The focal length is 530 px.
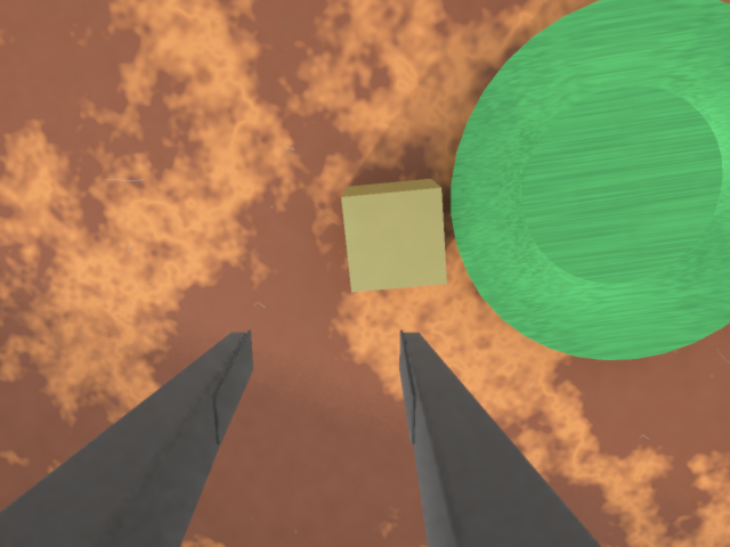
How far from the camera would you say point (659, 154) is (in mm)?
245

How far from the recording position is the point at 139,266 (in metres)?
0.269

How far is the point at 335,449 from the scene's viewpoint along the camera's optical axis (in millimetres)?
295

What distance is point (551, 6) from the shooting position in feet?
0.765

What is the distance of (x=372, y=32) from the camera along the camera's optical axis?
0.779 feet

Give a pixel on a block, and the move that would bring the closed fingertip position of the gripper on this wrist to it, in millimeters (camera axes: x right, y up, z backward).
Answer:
(395, 235), offset (24, 38, -72)

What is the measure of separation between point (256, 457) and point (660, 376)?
225 mm

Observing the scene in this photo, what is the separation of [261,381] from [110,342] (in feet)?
0.272

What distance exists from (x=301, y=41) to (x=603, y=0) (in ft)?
0.425

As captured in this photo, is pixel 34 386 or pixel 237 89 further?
pixel 34 386

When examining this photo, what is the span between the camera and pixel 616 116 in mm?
241

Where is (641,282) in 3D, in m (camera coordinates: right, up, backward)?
(0.137, -0.004, -0.261)

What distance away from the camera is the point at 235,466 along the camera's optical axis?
29.9cm

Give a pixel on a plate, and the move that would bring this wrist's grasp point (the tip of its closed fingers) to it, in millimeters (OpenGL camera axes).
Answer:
[605,180], offset (124, 66, -100)

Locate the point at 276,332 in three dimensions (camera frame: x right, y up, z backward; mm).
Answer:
(-46, -31, -277)

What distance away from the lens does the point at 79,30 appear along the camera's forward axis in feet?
0.787

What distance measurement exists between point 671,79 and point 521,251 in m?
0.099

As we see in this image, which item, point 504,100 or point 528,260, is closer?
point 504,100

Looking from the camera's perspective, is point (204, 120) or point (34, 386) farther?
point (34, 386)
